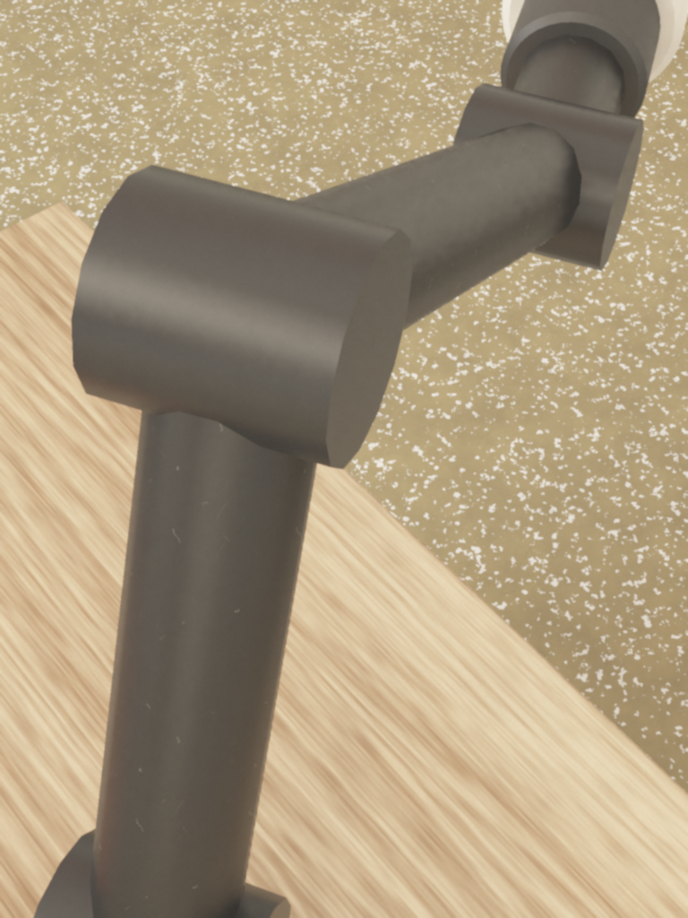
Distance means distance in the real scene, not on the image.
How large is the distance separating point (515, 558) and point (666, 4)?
88.4 centimetres

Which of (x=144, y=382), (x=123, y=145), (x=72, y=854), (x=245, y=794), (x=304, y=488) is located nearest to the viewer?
(x=144, y=382)

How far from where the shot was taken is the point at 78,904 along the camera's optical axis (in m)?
0.416

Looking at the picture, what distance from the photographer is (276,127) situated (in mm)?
1895

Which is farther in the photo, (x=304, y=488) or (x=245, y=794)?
(x=245, y=794)

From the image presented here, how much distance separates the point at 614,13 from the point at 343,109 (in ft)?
4.464

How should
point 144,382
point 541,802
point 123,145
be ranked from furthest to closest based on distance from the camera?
point 123,145 → point 541,802 → point 144,382

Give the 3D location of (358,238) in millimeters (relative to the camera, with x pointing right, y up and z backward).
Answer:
(3, 48, -321)

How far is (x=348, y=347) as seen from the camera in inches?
12.49

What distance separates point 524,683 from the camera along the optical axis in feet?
1.969

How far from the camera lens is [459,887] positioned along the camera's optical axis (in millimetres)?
544

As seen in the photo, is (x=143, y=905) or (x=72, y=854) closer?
(x=143, y=905)

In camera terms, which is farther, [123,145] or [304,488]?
[123,145]

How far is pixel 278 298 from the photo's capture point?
31.5 cm

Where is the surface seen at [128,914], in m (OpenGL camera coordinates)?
(-0.059, -0.124, -0.402)

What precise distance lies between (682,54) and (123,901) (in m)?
1.814

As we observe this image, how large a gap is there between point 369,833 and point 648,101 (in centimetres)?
155.7

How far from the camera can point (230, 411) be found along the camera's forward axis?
1.070ft

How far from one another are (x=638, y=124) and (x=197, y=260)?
0.269 m

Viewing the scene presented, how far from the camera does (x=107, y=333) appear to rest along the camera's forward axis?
0.326 meters

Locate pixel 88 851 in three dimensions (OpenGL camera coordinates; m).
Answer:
(-0.075, -0.114, -0.429)

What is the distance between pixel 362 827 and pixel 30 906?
12.6cm

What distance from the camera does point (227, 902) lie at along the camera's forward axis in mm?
409
